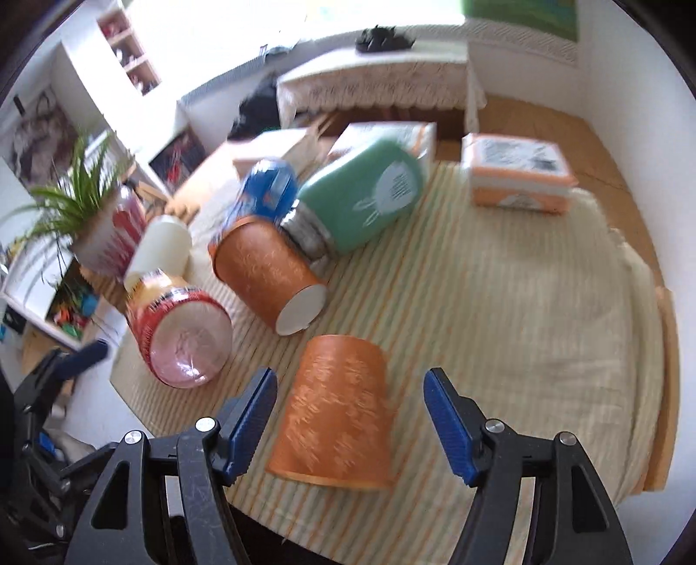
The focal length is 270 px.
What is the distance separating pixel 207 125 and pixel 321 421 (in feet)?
8.98

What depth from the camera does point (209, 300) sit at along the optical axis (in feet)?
0.67

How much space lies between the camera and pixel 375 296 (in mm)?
229

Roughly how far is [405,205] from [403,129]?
123 millimetres

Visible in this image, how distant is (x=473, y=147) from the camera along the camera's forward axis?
23.0 cm

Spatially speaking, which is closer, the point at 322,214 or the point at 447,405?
the point at 447,405

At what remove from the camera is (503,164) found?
0.21m

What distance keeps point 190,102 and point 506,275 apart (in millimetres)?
2746

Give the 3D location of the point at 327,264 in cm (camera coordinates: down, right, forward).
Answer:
(-3.5, -2.2, 25.6)

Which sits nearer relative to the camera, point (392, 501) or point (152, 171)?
point (392, 501)

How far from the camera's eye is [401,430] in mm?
172

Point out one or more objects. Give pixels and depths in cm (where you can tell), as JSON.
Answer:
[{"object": "orange cup", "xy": [335, 412], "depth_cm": 12.8}, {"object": "green flask", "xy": [365, 200], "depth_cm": 21.8}, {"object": "cloth", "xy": [500, 313], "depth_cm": 19.2}, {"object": "plant", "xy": [82, 208]}]

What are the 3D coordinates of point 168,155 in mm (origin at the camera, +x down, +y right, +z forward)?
(-1378, -1714, 1827)

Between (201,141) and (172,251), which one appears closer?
(172,251)

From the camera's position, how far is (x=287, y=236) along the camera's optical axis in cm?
22.0

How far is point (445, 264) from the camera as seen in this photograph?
0.746 ft

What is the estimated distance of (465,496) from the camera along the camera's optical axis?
134 mm

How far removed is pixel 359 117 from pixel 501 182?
1.08 metres
